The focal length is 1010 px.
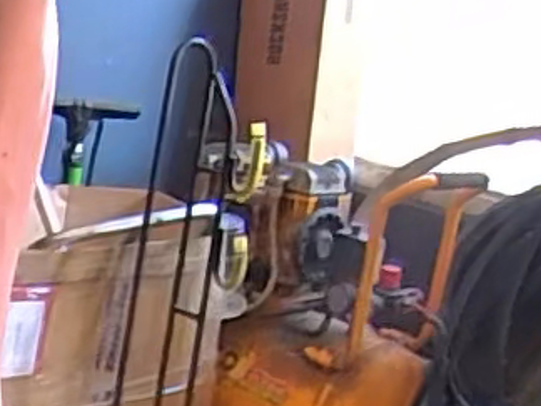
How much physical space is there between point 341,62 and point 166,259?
69.6 cm

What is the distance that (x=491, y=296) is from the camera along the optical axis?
5.226ft

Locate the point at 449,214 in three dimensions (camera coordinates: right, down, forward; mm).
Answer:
(294, 19, 1671)

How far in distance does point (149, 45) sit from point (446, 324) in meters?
0.70

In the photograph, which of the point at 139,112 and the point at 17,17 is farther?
the point at 139,112

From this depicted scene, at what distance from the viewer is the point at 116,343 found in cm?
136.0

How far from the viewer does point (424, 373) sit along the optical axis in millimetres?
1609

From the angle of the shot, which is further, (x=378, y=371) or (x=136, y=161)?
(x=136, y=161)

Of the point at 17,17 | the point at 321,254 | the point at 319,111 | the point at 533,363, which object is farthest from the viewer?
the point at 319,111

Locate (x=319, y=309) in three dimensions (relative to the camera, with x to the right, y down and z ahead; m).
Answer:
(0.079, 0.171, 1.632)

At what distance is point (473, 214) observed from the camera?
178.4 cm

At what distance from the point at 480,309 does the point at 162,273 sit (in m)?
0.54

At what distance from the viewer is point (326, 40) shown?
1.94 meters

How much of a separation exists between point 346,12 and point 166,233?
755 millimetres

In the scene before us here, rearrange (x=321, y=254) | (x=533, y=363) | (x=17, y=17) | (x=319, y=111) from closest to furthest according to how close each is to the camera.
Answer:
1. (x=17, y=17)
2. (x=533, y=363)
3. (x=321, y=254)
4. (x=319, y=111)

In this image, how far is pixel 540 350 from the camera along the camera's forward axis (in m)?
1.51

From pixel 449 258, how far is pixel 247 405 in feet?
1.32

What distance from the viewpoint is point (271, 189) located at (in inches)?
64.93

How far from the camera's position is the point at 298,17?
6.327ft

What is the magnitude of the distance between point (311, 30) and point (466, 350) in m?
0.69

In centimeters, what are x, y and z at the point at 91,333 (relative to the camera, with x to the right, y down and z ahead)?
(-24.7, 17.9, 138.2)

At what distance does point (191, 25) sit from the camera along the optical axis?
1863 mm
